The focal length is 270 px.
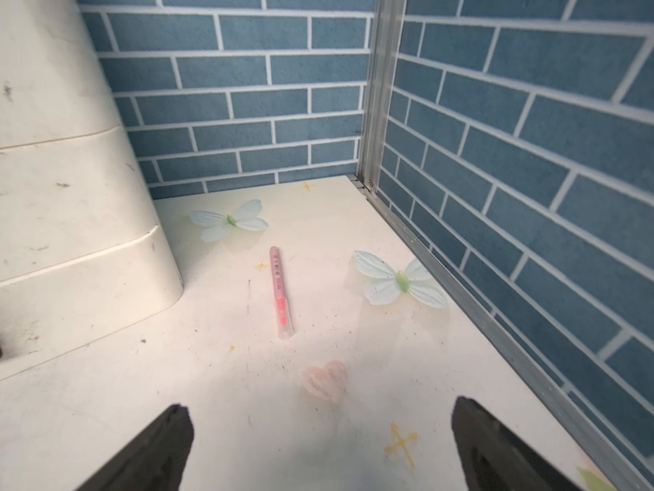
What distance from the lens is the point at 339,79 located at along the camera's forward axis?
45.9 centimetres

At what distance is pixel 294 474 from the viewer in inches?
6.93

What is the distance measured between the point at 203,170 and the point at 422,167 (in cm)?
35.1

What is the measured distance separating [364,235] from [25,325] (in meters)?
0.34

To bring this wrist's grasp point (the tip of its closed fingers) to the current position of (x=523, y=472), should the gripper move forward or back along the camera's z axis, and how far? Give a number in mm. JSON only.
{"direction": "back", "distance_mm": 30}

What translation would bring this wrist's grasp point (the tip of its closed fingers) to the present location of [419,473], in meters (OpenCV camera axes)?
(0.065, 0.088, 0.088)

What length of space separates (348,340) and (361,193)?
0.30 metres

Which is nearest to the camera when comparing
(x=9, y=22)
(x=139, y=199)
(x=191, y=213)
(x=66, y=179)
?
(x=9, y=22)

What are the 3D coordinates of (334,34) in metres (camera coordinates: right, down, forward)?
(0.009, -0.292, 0.420)

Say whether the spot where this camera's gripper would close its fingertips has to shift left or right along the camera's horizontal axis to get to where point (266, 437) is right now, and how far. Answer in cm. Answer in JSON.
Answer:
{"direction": "left", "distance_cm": 4.0}

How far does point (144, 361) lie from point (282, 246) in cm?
18.5

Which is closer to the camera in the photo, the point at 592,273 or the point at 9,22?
the point at 9,22

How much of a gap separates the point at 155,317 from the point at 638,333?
0.40 meters

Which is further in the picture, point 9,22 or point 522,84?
point 522,84

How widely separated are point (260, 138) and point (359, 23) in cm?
21.8

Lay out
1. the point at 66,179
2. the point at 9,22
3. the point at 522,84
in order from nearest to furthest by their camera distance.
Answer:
1. the point at 9,22
2. the point at 66,179
3. the point at 522,84

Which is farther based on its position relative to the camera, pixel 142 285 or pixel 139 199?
pixel 142 285

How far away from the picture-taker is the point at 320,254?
34.4 cm

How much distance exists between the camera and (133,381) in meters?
0.21

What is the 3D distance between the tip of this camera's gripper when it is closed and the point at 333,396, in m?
0.14

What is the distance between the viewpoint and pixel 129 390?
8.17 inches

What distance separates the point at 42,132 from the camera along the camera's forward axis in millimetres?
154

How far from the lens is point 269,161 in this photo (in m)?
0.49

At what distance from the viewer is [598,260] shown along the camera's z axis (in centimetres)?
23.5

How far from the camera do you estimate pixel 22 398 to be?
0.20 meters

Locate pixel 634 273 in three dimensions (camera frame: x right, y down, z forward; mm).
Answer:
(229, 20, 216)

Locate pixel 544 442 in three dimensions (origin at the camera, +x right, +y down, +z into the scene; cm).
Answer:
(15.7, 13.3, 20.3)
